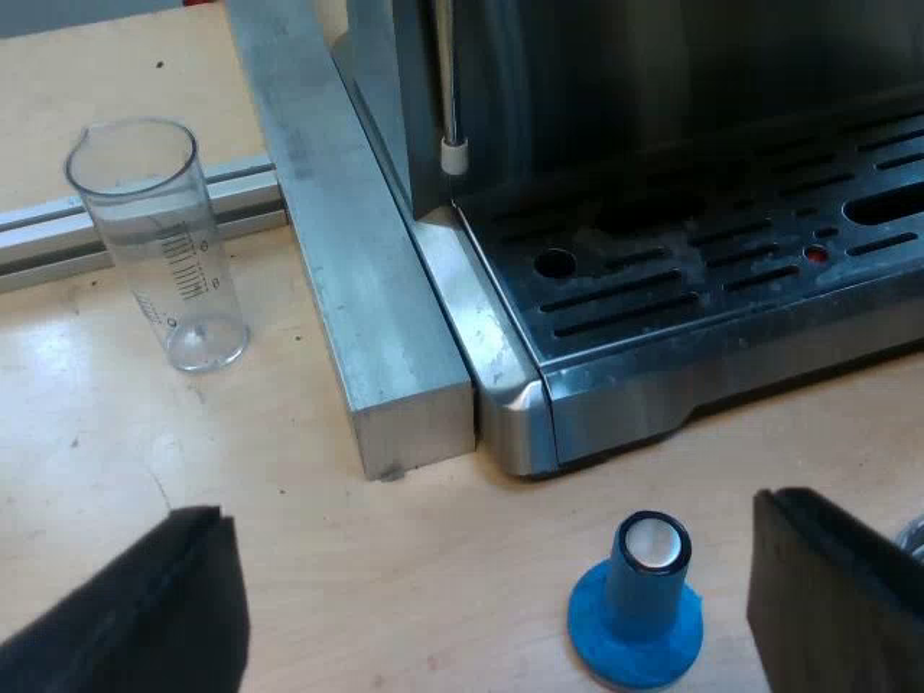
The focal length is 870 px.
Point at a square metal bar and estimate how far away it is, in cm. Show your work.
Pixel: (363, 289)
Endpoints: (299, 242), (398, 212)
Size in the image = √((398 - 299)² + (242 - 212)²) = 103 px
Actual size ≈ 5.0 cm
Depth = focal length × actual size / size in the image = 870 × 5.0 / 103 = 42.2 cm
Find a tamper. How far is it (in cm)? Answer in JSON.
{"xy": [637, 604], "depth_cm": 29.9}
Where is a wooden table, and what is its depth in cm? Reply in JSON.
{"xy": [87, 435], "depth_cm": 40.9}
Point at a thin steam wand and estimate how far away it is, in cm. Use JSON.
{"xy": [452, 137], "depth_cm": 38.8}
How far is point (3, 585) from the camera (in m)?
0.361
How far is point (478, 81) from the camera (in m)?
0.378
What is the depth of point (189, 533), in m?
0.106
